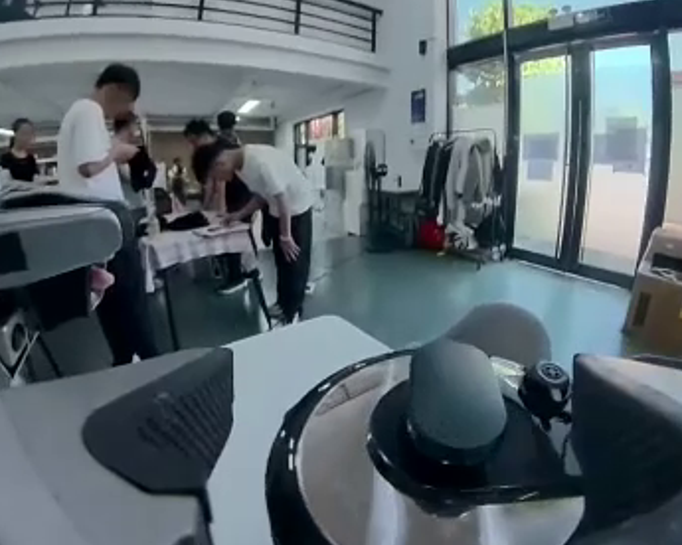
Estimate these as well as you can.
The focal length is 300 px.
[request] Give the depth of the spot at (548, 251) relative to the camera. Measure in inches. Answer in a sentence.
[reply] The spot at (548, 251) sits 126.1 inches from the camera.
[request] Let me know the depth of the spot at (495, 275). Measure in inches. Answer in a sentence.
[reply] The spot at (495, 275) sits 128.1 inches from the camera.
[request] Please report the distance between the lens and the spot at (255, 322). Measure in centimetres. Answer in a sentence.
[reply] Looking through the camera, the spot at (255, 322) is about 263.2 centimetres away.
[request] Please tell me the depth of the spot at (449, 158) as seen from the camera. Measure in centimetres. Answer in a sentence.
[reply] The estimated depth of the spot at (449, 158) from the camera is 345.2 centimetres.
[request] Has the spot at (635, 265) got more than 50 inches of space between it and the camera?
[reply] Yes
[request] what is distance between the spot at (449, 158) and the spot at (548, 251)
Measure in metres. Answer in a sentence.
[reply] The spot at (449, 158) and the spot at (548, 251) sit about 1.771 metres from each other.
